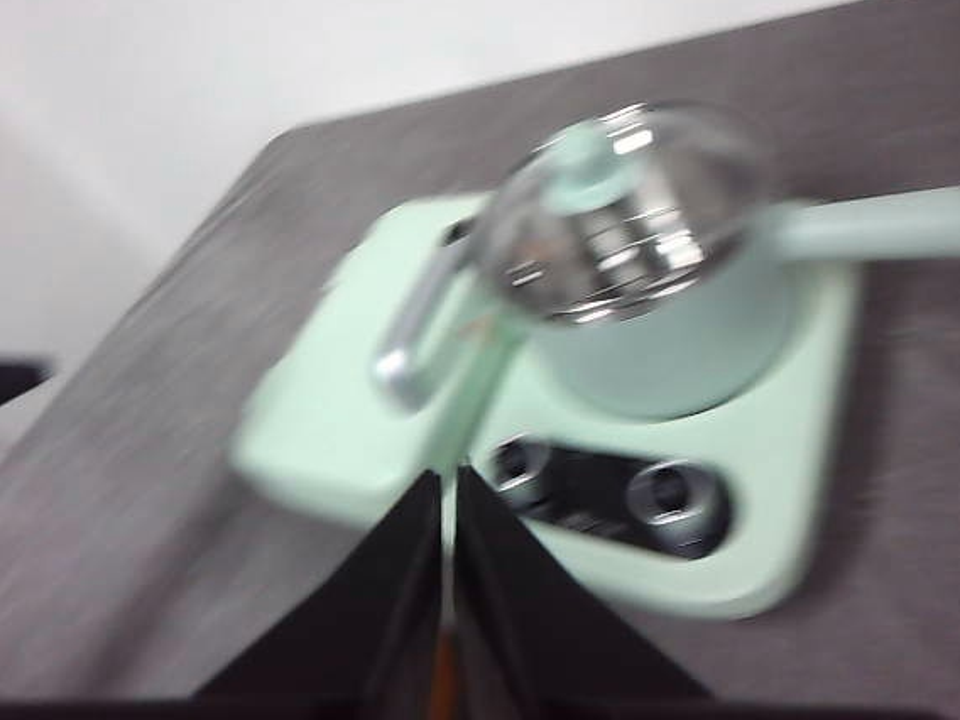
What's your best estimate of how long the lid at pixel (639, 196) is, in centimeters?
14.7 cm

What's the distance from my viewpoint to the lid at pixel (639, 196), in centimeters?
36.7 cm

